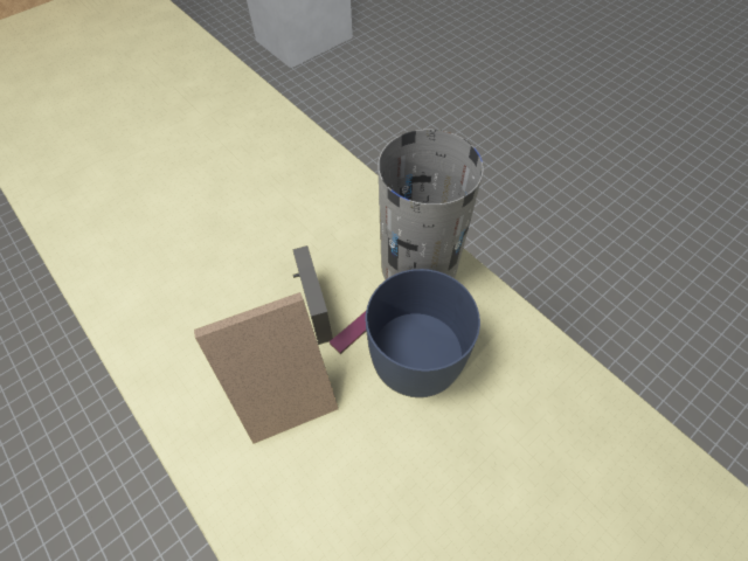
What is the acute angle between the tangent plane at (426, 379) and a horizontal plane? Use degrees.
89

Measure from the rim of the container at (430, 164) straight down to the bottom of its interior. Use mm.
210

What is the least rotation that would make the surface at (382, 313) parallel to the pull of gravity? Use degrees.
4

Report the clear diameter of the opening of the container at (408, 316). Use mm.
133

